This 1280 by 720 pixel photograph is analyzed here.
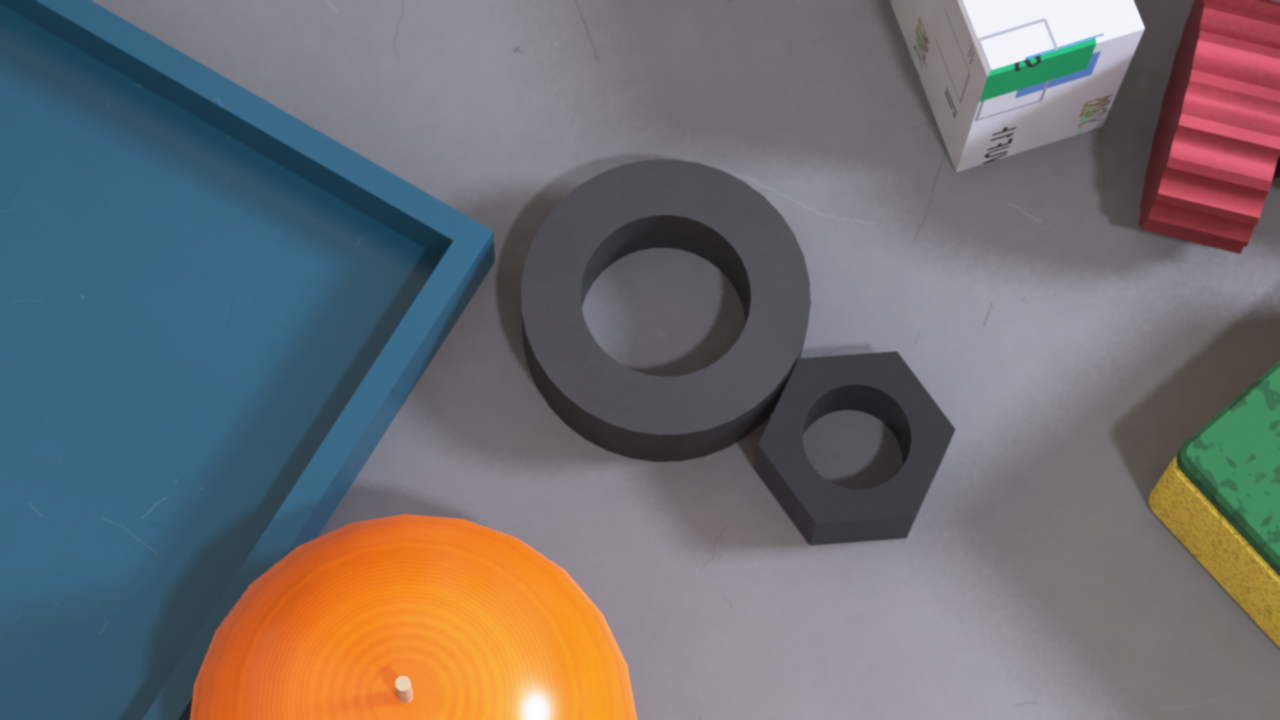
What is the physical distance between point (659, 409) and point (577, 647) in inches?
2.73

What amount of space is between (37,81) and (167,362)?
6.4 cm

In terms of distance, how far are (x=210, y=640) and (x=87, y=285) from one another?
0.079 meters

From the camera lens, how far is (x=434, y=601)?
0.566 metres

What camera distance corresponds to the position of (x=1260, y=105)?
0.621 meters

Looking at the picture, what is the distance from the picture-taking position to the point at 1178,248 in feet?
2.171

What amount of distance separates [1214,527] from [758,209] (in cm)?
10.4

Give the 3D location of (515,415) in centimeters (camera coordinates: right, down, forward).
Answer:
(-2.4, 1.1, 64.8)

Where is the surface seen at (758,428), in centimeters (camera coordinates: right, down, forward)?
(2.3, 1.3, 64.9)

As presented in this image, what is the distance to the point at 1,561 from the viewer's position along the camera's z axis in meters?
0.634

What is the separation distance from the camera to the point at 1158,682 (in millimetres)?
636

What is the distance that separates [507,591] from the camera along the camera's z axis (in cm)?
57.2

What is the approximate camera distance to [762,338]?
0.634m

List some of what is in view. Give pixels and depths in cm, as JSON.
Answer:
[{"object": "nut", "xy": [877, 397], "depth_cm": 63.9}]

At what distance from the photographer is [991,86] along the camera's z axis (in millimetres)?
623
